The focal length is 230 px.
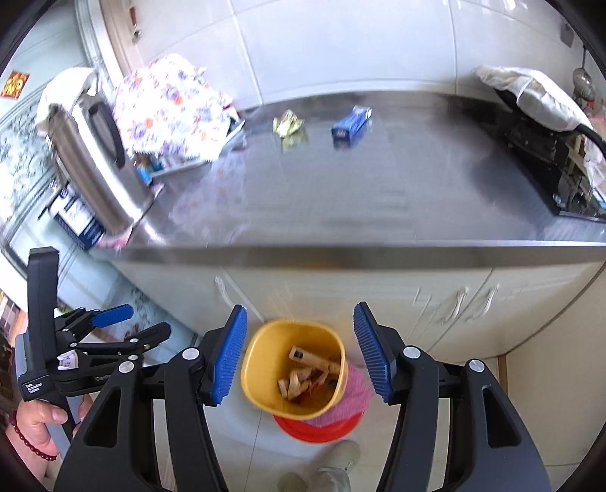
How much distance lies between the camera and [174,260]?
0.348 m

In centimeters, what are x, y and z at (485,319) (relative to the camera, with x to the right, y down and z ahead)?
(38.6, 14.8, 36.3)

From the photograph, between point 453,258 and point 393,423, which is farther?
point 393,423

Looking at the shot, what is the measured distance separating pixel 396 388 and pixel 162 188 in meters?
0.588

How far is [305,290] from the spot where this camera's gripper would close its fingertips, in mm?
248

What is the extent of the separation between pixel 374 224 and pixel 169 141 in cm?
52.8

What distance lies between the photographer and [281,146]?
455 mm

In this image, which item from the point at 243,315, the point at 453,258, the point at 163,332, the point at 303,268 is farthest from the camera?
the point at 303,268

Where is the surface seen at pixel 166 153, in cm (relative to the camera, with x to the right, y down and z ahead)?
(-34.2, -24.2, 48.0)

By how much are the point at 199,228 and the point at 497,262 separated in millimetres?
421

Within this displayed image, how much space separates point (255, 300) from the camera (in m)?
0.455

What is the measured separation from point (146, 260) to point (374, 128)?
21.38 inches

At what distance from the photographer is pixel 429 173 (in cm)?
30.0

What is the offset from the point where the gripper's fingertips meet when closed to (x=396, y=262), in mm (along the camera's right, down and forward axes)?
(107, -21, 125)

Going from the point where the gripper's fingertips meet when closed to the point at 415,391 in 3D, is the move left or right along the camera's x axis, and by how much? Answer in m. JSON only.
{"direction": "right", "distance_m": 0.033}

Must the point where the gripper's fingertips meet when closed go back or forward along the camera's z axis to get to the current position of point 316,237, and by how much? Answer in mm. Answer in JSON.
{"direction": "forward", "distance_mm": 133}

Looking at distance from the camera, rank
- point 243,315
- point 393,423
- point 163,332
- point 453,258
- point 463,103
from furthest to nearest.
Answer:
point 393,423, point 463,103, point 453,258, point 163,332, point 243,315

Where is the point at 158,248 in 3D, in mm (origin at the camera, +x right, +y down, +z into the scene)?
(-237, -1, 332)

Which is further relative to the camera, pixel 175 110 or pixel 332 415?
pixel 332 415

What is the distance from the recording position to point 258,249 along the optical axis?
0.282 m

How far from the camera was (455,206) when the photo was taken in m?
0.247

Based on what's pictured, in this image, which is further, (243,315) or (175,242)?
(175,242)

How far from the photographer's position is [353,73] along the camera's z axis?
1.624ft

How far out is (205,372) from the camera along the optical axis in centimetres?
6.9

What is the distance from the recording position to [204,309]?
1.890 feet

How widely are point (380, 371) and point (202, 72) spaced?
2.619 ft

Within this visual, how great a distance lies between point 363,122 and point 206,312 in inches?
24.86
